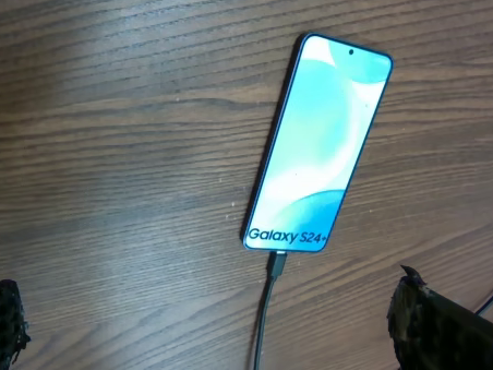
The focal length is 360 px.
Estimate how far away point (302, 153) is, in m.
0.252
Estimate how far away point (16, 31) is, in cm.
18.5
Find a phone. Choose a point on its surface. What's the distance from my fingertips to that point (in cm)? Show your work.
Where the fingertips would meet: pixel (192, 300), depth ≈ 9.5 cm
Phone: pixel (339, 73), depth ≈ 23.6 cm
Ahead = object depth - fingertip depth = 23.6 - 9.5 = 14.1 cm
Right of the fingertips ≈ 9.7 cm
Down from the fingertips ≈ -10.1 cm
Distance = √(ahead² + right² + down²) = √(14.1² + 9.7² + (-10.1)²) = 19.9 cm
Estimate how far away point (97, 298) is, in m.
0.258
